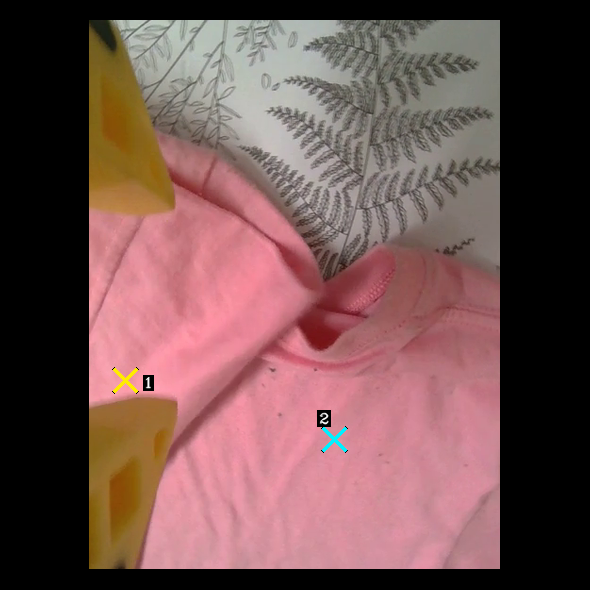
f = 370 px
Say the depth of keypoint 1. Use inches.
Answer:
8.0 in
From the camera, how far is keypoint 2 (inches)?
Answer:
7.7 in
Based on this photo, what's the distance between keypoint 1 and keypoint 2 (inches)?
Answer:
4.7 in
